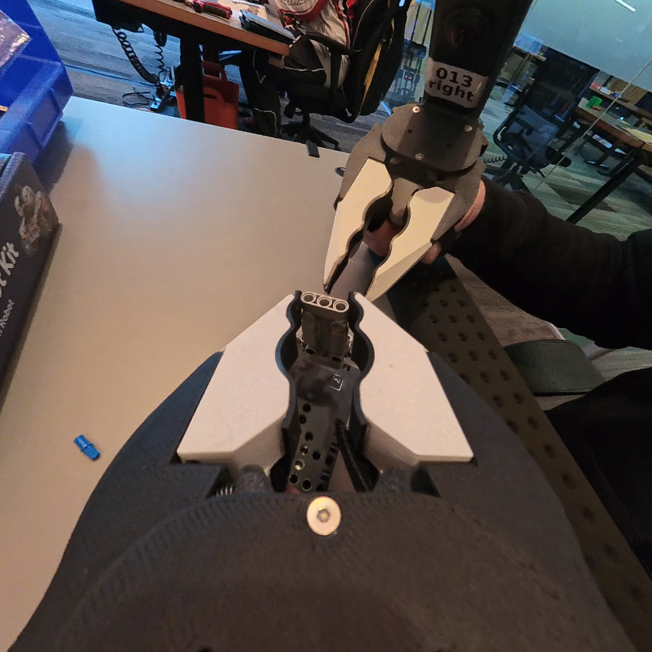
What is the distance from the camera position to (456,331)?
0.878 ft

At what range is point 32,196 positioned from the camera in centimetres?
20.1

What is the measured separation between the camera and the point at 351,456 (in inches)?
6.28

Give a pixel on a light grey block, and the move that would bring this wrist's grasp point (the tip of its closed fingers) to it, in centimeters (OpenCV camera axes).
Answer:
(324,317), offset (-0.1, 1.1, -1.9)

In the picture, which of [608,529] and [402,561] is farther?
[608,529]

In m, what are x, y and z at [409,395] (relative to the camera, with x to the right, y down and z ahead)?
(0.024, 0.020, 0.078)

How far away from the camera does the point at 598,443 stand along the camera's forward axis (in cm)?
24.8

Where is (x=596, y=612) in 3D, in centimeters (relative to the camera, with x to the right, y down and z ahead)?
(4.1, 4.4, 4.2)

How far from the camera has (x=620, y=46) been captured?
133.1 cm

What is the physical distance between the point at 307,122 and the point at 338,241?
6.626ft

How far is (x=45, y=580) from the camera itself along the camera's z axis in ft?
0.411

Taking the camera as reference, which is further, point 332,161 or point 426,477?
point 332,161

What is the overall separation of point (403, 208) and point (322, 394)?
0.160m

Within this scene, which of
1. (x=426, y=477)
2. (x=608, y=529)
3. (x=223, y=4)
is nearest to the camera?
(x=426, y=477)

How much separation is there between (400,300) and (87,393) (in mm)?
263

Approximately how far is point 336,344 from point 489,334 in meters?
0.205

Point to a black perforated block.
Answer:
(307,423)

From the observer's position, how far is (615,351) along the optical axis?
66.15 inches

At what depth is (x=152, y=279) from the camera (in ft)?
0.764
